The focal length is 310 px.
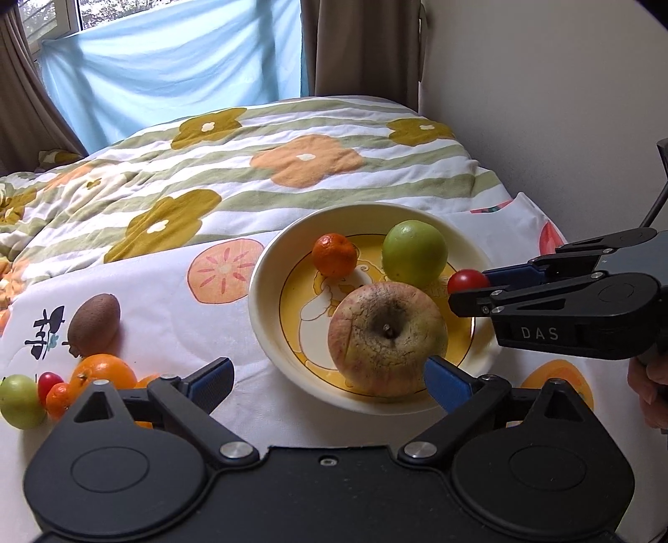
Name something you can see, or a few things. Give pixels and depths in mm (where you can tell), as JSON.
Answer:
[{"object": "kiwi", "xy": [95, 323], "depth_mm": 213}, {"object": "small green fruit", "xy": [19, 401]}, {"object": "red tomato", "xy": [467, 281], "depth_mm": 197}, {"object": "green apple", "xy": [414, 251], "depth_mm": 228}, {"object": "mandarin", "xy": [335, 255], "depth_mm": 245}, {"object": "large brownish apple", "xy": [385, 338], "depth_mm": 168}]

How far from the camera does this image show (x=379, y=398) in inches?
7.03

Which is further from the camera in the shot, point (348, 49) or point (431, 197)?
point (348, 49)

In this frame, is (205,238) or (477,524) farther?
(205,238)

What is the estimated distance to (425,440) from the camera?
6.5 cm

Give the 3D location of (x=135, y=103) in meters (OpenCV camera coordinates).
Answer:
(-0.920, -0.887, 1.072)

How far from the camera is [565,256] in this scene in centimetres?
16.0

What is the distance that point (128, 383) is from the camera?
0.18 meters

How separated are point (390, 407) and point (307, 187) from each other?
23.74 inches

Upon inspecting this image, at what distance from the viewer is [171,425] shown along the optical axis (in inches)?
2.97

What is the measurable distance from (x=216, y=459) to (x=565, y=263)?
0.710 ft

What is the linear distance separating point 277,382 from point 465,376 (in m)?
0.14

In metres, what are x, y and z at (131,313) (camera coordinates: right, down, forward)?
(-0.188, 0.023, 0.254)

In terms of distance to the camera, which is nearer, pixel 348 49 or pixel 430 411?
pixel 430 411

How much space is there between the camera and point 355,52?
3.440 feet

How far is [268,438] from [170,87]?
5.042 ft

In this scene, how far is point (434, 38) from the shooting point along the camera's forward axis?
900 mm

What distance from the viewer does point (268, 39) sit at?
3.460 feet
